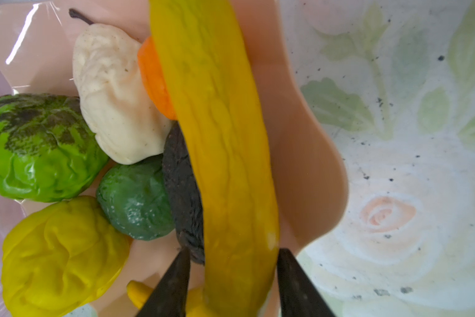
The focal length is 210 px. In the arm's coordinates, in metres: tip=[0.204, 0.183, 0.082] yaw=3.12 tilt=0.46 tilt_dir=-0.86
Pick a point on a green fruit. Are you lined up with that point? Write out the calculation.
Green fruit: pixel (34, 152)
Where the gripper would land: (261, 197)
Gap right in the image ≈ -0.116 m
Gap up in the image ≈ 0.043 m
Image right, in the arm's axes = (cos(yaw), sin(yaw)) = (cos(3.12), sin(3.12)) = (-1.000, 0.022)
Image up, in the arm's axes = (-sin(yaw), cos(yaw)) = (-0.022, -1.000)
Move = gap right × image right + gap up × image up = -0.116 × (-1.000, 0.022) + 0.043 × (-0.022, -1.000) = (0.115, -0.046) m
Target = tip + move = (0.204, 0.183) + (0.115, -0.046) = (0.319, 0.137) m
Distance to move = √(0.115² + (-0.046)²) = 0.124 m
Lined up (within 0.02 m)? 0.124 ≥ 0.02, so no
